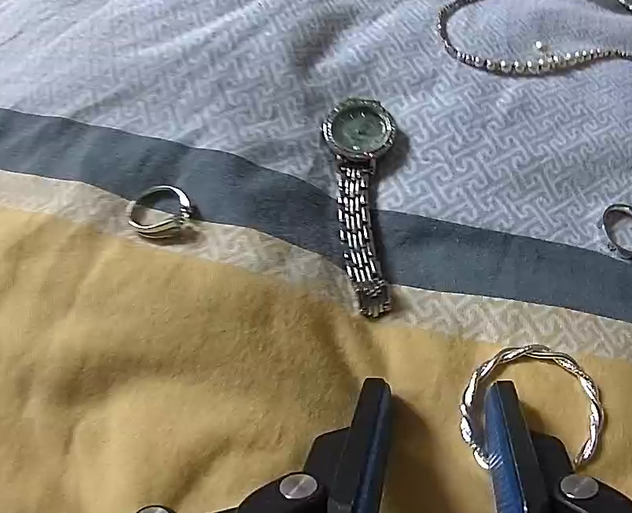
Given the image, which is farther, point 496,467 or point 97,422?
point 97,422

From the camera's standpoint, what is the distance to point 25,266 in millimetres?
133

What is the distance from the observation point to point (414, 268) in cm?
13.4

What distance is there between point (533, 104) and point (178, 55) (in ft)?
0.455

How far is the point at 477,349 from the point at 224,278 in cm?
7.1

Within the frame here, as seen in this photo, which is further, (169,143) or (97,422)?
(169,143)

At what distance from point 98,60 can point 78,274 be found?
0.316 ft

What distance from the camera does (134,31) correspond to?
0.182m

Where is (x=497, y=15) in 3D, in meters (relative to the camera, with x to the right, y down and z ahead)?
(0.078, -0.114, 0.195)

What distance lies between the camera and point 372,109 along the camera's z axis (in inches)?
6.34

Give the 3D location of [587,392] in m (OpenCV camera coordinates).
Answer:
(0.072, 0.038, 0.113)

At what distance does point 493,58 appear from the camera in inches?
6.98

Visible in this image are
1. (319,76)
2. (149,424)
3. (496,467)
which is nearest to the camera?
(496,467)

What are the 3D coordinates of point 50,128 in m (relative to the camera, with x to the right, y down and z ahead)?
(-0.102, -0.047, 0.158)

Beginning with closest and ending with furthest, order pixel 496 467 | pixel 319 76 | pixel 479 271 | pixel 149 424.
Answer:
pixel 496 467
pixel 149 424
pixel 479 271
pixel 319 76

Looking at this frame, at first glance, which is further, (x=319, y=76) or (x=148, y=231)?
(x=319, y=76)

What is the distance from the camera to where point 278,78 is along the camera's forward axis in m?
0.167

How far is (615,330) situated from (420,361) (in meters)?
0.061

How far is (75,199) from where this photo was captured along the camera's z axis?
14.3 centimetres

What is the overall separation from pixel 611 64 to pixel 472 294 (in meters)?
0.146

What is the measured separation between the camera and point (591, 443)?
0.345 feet

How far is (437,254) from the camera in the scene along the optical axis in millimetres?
136

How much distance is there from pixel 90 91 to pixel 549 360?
184 millimetres
